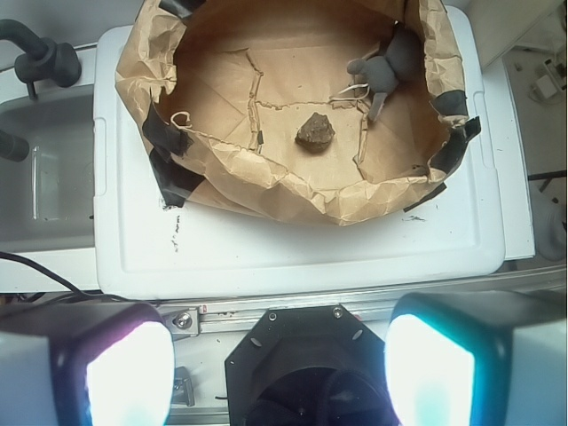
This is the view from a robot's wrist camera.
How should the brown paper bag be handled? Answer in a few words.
Gently, so it doesn't tear.

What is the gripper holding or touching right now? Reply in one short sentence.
The gripper isn't holding or touching anything.

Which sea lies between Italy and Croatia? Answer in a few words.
The Adriatic Sea

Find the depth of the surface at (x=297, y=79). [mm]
298

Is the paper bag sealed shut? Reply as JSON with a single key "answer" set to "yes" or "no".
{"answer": "no"}

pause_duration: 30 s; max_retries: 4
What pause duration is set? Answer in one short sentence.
The pause duration is set to 30 s.

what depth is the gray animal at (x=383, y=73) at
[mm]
265

